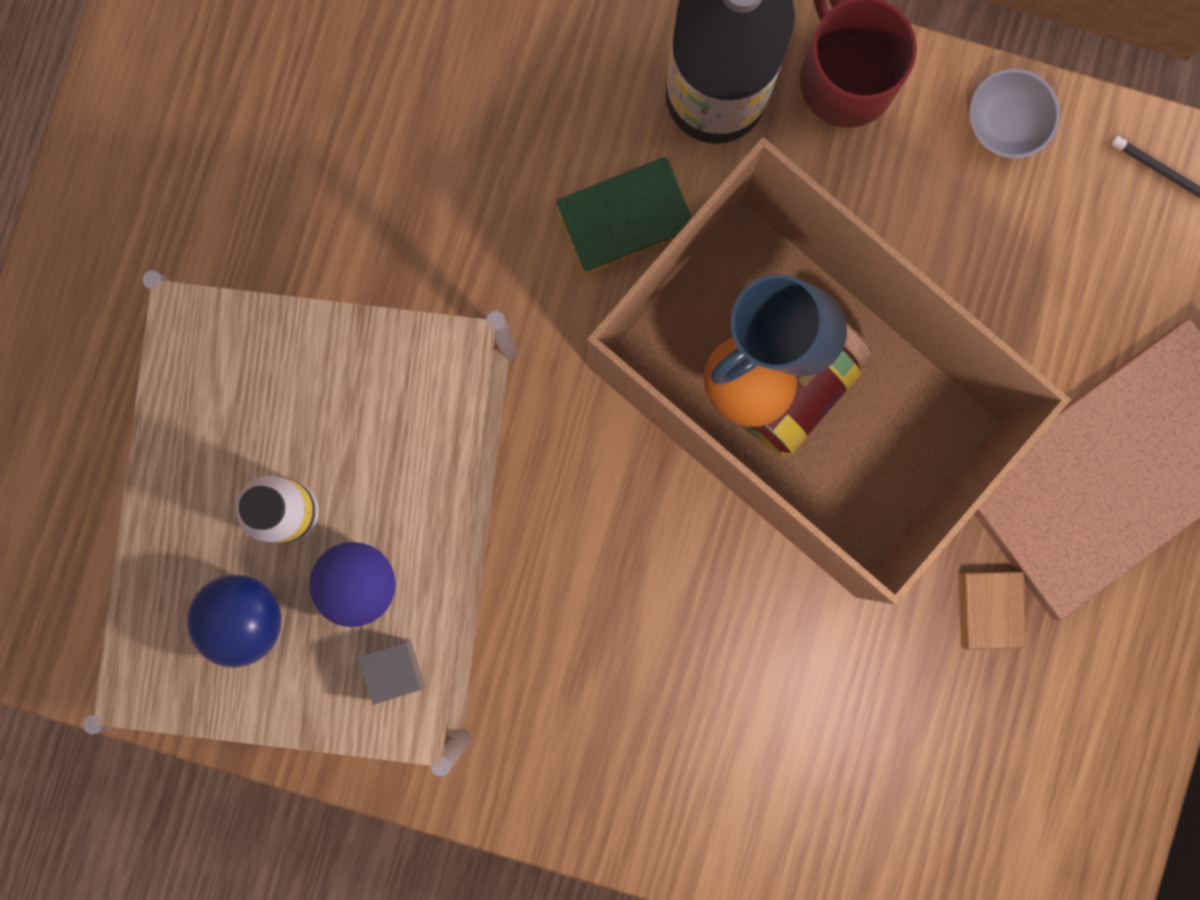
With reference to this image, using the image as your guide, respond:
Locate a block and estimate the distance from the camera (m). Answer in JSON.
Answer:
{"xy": [992, 610], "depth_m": 1.566}

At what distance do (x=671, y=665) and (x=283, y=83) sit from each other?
0.602 meters

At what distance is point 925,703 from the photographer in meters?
1.594

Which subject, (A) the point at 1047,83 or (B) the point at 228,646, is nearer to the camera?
(B) the point at 228,646

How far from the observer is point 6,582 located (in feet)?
5.249

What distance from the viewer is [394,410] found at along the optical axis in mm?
1387

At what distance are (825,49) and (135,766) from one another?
4.338ft

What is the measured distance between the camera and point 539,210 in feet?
5.306

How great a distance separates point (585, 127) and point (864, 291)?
0.281 m

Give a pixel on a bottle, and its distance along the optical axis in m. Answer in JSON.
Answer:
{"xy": [277, 509], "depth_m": 1.272}

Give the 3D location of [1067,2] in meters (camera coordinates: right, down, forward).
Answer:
(0.585, -0.560, 2.350)

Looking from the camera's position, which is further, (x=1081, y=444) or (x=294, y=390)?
(x=1081, y=444)

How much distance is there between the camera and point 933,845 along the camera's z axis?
5.209 feet

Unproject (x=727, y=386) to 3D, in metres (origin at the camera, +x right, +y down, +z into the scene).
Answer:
(0.100, -0.050, 1.469)

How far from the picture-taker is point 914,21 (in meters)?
2.432

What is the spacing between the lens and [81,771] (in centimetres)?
238.0

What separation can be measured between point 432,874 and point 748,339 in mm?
1180

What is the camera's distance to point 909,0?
2.434 meters
